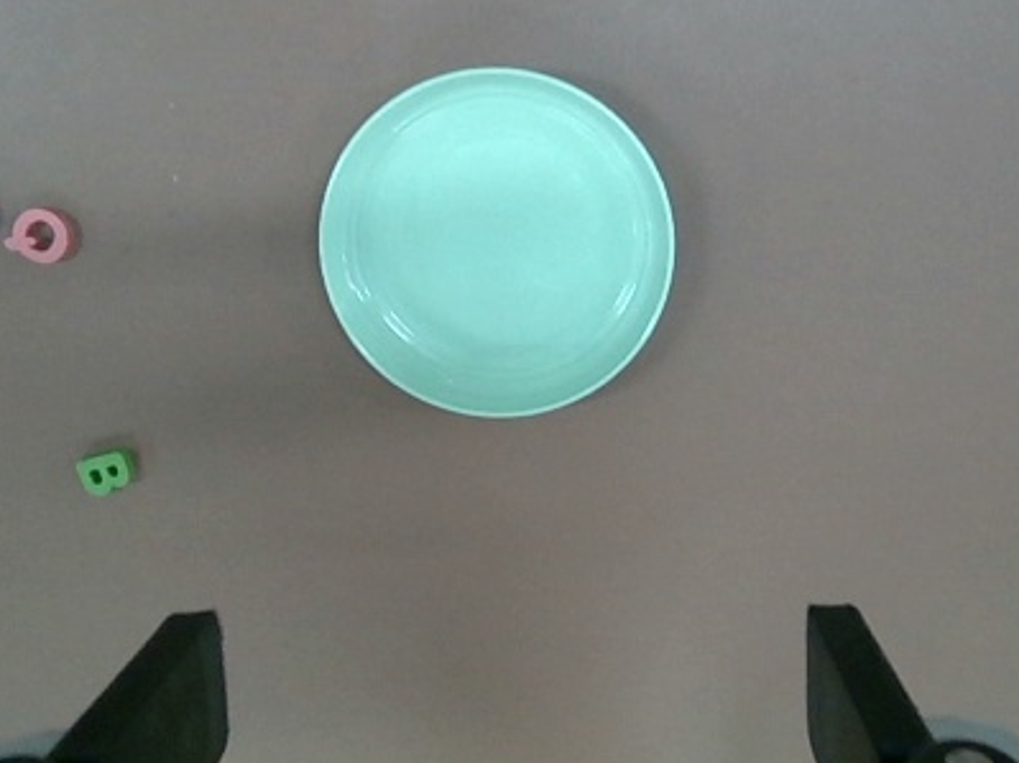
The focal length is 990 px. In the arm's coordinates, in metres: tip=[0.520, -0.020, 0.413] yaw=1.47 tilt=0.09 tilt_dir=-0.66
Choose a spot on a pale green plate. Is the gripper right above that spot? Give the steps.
Pale green plate: at (499, 243)
Going straight down, the gripper lands at: (588, 233)
Offset right in the image: about -0.052 m
Offset up in the image: about -0.005 m
Image right, in the arm's axes = (cos(yaw), sin(yaw)) = (cos(1.47), sin(1.47)) = (0.101, 0.995)
Image up, in the arm's axes = (-sin(yaw), cos(yaw)) = (-0.995, 0.101)
Move = offset right * image right + offset up * image up = -0.052 * (0.101, 0.995) + (-0.005) * (-0.995, 0.101) = (0.000, -0.052) m
Goal = tip + move = (0.520, -0.020) + (0.000, -0.052) = (0.520, -0.072) m
Length of the move = sqrt(0.000^2 + (-0.052)^2) = 0.052 m
Lined up (within 0.02 m)? 0.052 >= 0.02, so no
